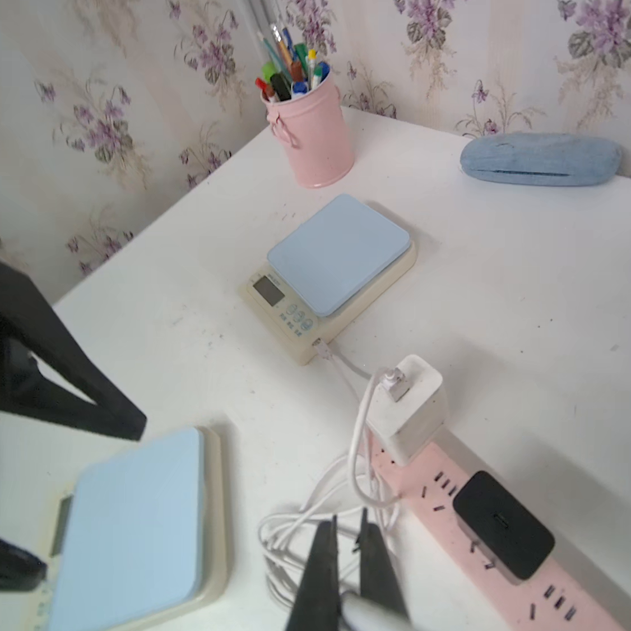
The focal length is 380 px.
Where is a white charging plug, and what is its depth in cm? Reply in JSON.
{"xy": [407, 413], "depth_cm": 23.8}
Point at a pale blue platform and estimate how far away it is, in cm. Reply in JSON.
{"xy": [348, 242], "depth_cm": 41.0}
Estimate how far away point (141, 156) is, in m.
0.623
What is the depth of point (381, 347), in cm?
36.9
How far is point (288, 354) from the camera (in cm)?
39.6
